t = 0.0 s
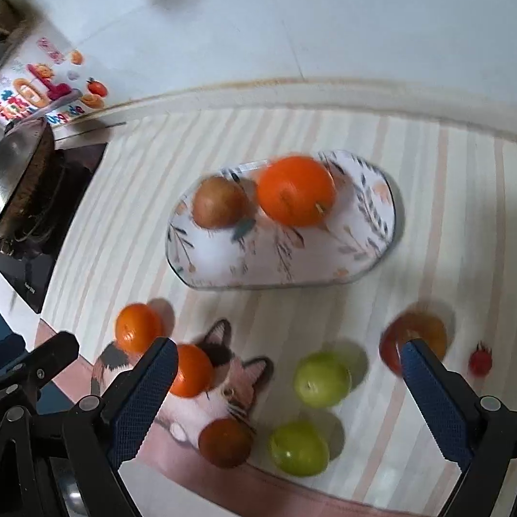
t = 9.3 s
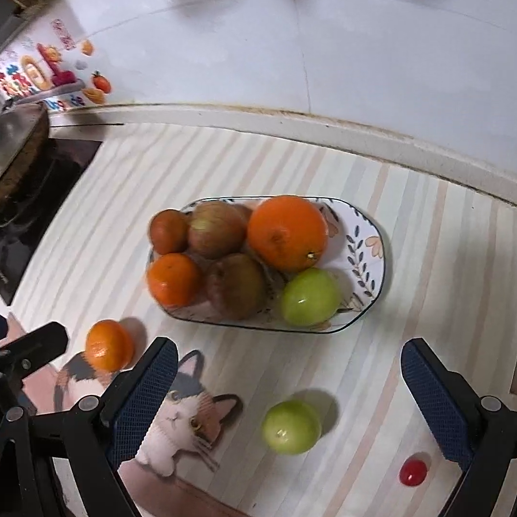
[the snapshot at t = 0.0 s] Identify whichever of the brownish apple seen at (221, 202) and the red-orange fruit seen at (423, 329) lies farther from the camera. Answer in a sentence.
Checking the brownish apple seen at (221, 202) against the red-orange fruit seen at (423, 329), the farther from the camera turns out to be the brownish apple.
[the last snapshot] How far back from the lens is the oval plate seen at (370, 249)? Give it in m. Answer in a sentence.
The z-distance from the camera to the oval plate seen at (370, 249) is 0.317m.
